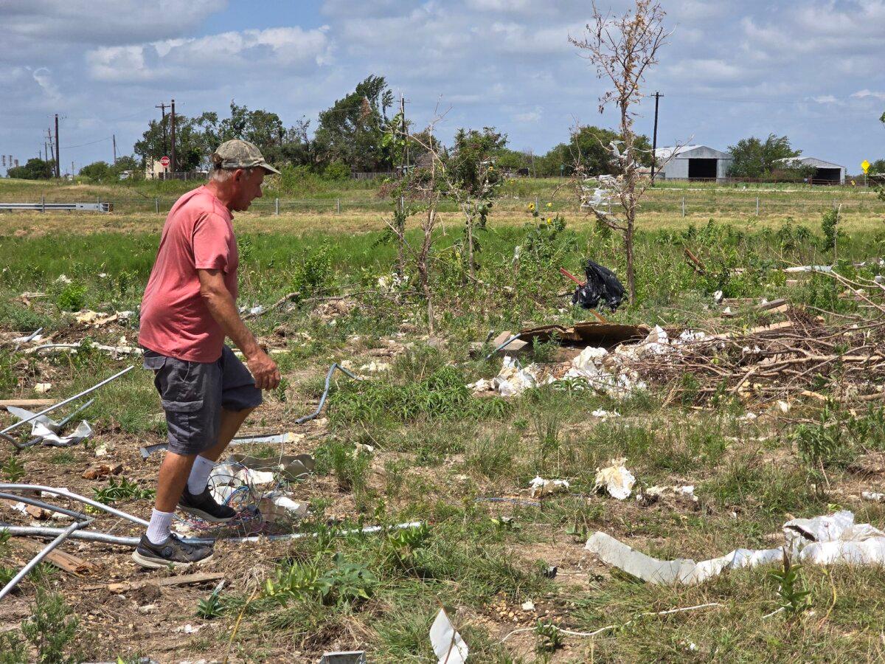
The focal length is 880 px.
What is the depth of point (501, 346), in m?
7.766
